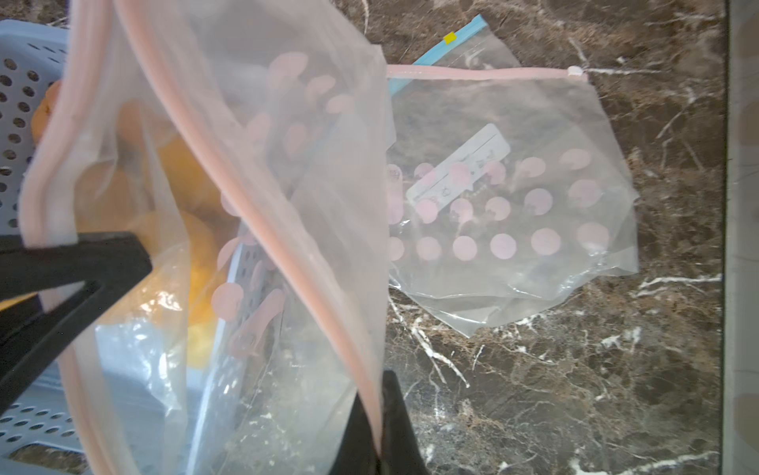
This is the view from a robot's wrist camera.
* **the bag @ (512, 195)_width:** 27 cm
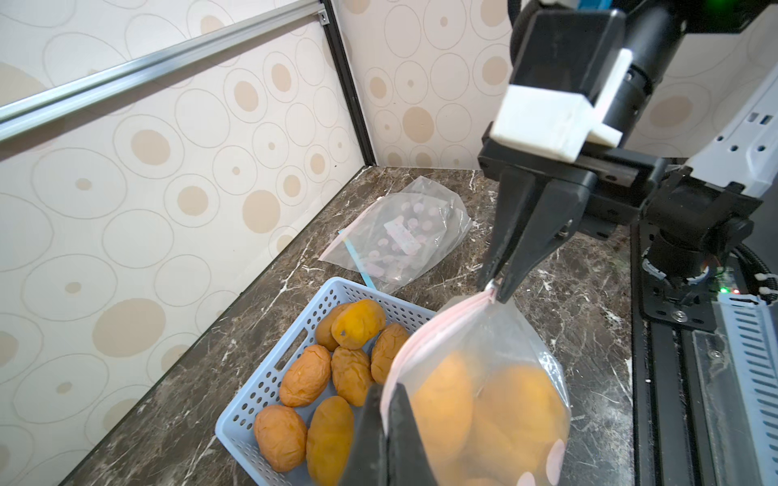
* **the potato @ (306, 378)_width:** 6 cm
